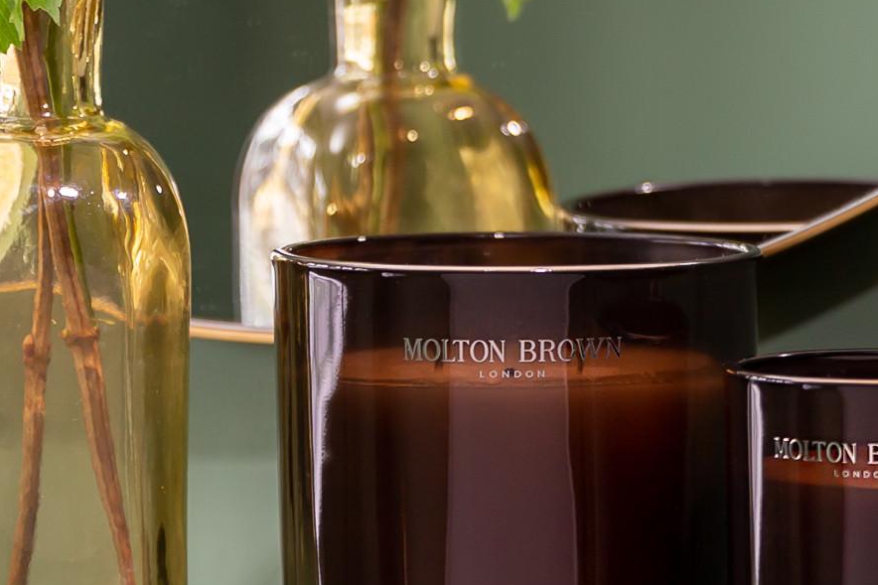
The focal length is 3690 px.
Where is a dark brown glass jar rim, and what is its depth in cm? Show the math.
Pixel: (512, 253)
Edges: (274, 253), (755, 253)
Size in pixels = 755 - 274 = 481 px
Physical size ≈ 12.8 cm
Depth = focal length × physical size / size in pixels = 3690 × 12.8 / 481 = 98.2 cm
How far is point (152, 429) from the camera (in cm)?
97.1
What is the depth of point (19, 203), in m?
0.961
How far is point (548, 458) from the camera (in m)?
0.908
